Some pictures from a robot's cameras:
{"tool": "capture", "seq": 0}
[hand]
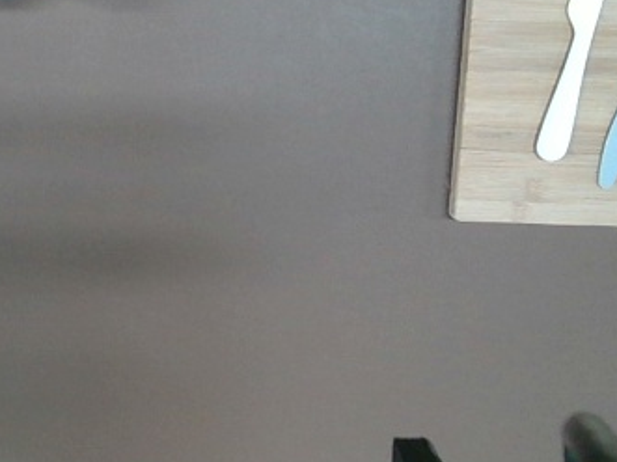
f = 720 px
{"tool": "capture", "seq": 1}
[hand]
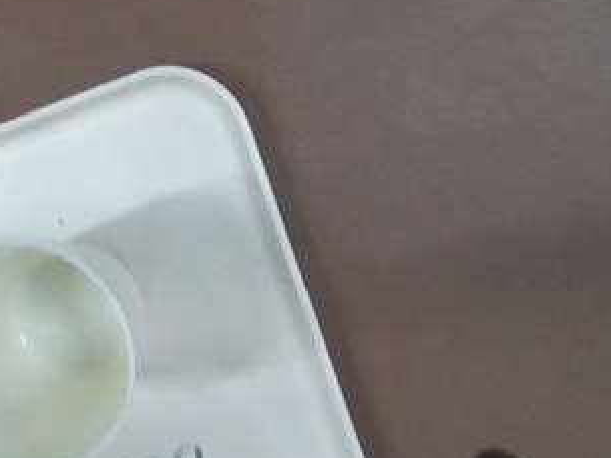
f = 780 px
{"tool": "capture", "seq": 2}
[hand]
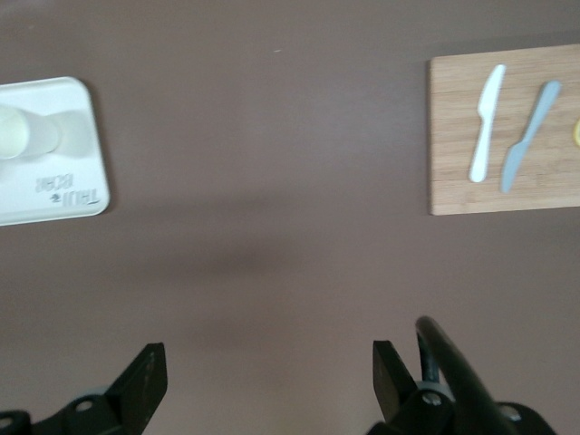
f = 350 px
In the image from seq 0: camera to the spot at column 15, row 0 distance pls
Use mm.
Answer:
That's 501 mm.
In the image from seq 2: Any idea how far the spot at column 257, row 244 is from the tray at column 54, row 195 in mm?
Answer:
Approximately 352 mm.
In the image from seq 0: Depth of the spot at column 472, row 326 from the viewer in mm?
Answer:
That's 595 mm.
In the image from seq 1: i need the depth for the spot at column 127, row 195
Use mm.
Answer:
It's roughly 304 mm from the lens.
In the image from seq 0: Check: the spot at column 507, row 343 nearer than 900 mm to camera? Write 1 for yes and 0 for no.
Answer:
1
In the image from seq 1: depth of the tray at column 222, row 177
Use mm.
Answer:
Depth: 305 mm.
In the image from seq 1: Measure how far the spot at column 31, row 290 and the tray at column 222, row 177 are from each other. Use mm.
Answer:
Roughly 91 mm.
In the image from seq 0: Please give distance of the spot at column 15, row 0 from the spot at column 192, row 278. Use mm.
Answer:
It's about 249 mm.
